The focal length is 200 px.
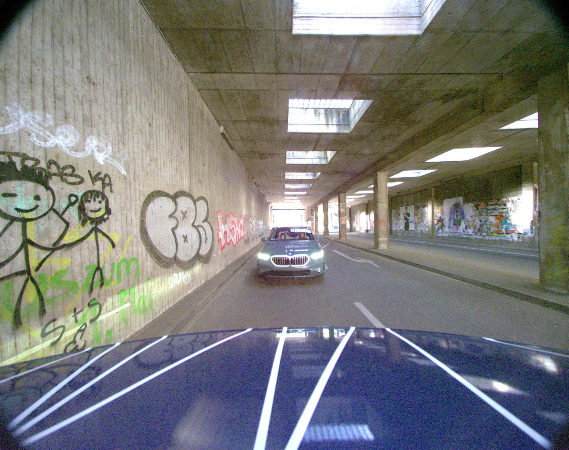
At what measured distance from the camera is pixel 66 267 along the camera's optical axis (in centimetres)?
196

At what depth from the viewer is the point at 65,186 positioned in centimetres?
197

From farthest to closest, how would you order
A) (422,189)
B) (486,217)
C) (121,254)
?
(422,189) → (486,217) → (121,254)

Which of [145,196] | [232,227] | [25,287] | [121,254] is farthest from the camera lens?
[232,227]

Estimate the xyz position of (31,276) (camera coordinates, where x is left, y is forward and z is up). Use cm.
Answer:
(212, 167, -41)

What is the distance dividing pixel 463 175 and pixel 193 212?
18364mm

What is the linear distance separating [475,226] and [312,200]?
17254 millimetres

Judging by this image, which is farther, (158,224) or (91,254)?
(158,224)

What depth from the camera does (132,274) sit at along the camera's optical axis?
2809 millimetres

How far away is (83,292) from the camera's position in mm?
2101

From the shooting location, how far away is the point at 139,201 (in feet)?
9.79

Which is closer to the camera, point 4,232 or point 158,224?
point 4,232

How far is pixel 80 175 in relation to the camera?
2116 mm

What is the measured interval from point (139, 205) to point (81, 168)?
876 mm

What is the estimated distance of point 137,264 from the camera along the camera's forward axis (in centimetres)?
290

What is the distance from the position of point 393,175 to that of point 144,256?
14674 mm

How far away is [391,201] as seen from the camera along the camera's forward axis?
24676 mm

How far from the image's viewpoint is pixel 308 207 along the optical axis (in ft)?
131

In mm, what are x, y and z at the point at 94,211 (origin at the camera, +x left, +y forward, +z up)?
(2164, 2257, 179)

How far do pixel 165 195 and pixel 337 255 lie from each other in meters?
8.59

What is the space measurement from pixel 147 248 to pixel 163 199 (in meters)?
0.95

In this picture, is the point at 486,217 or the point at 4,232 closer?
the point at 4,232

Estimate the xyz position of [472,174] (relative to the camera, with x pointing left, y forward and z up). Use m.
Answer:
(-12.91, 13.76, 3.65)
